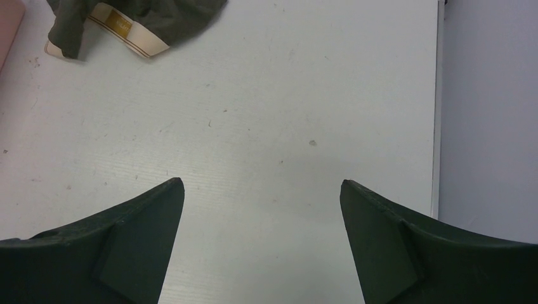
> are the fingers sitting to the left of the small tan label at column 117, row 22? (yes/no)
no
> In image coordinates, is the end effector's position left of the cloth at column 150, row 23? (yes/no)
no
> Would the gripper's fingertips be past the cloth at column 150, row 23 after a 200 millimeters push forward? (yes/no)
no
